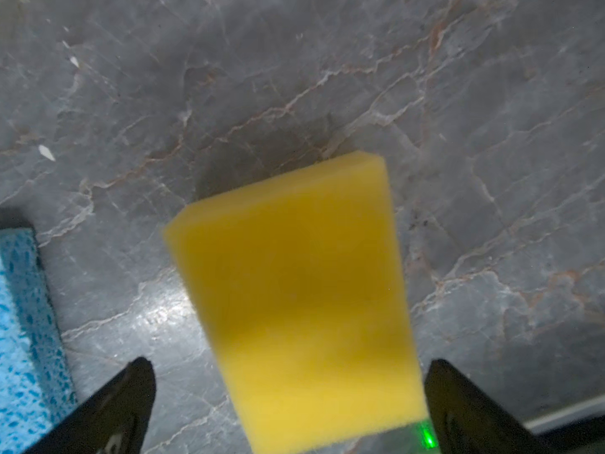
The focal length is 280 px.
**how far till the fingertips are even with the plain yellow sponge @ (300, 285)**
approximately 0.7 centimeters

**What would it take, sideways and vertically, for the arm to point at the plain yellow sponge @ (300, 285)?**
0.1 centimeters right and 2.8 centimeters up

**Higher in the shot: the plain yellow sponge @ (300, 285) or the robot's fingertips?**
the plain yellow sponge @ (300, 285)

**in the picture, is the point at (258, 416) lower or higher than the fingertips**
lower

